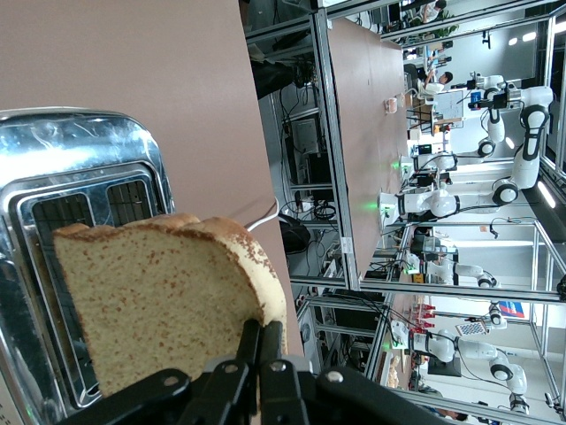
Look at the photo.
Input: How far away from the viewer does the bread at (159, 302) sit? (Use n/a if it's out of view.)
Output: Somewhere near 17.0 centimeters.
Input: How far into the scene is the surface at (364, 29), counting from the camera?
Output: 175.9 centimeters, roughly.
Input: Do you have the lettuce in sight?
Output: no
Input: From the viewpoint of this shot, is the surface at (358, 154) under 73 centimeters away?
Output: no
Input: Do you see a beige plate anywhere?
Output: no
